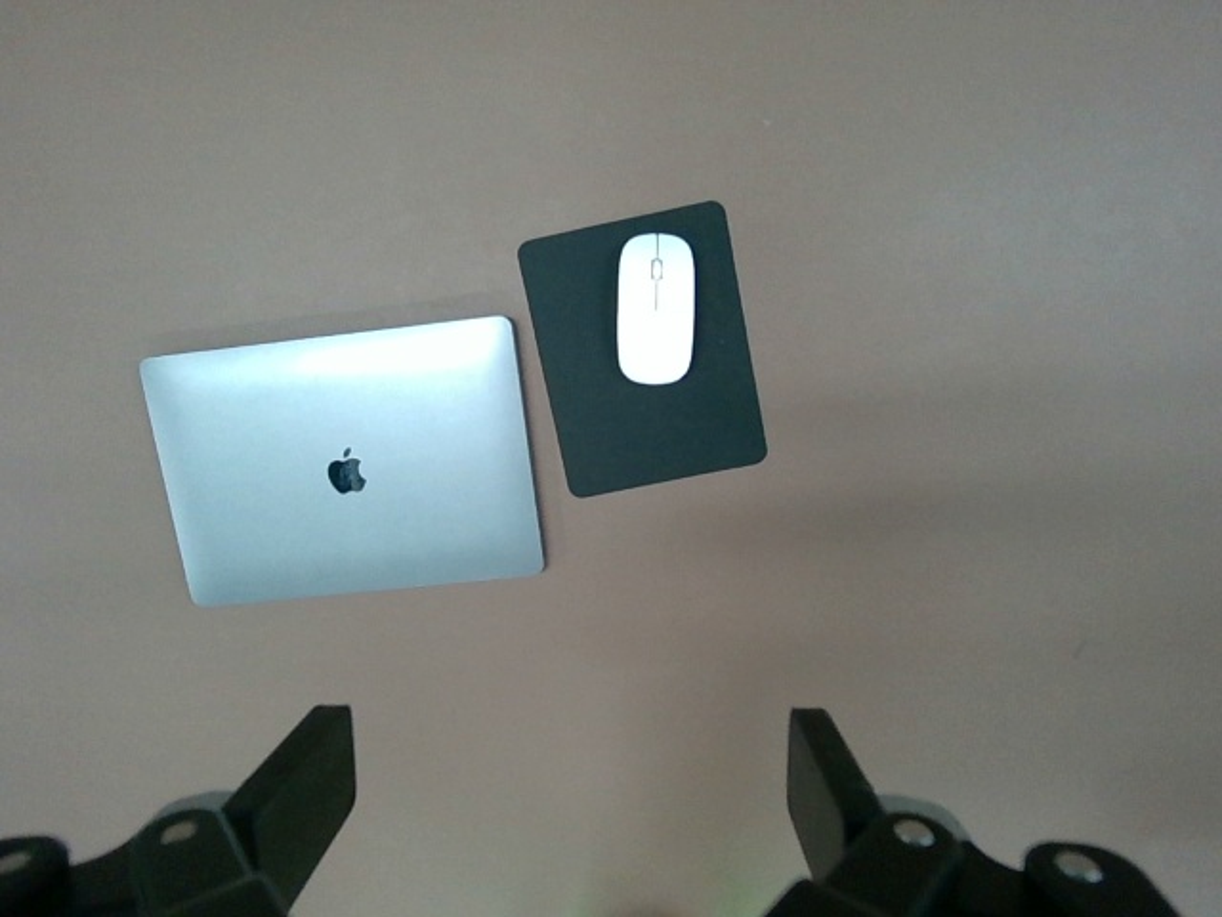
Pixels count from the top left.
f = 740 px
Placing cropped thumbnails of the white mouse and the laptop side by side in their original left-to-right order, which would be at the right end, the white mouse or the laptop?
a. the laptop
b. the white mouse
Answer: b
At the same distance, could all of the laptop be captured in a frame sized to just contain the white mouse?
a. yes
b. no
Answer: b
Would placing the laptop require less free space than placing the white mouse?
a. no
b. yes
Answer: a
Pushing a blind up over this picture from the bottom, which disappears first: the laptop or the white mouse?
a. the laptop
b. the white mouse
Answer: a
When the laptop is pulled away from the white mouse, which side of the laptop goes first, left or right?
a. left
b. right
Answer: a
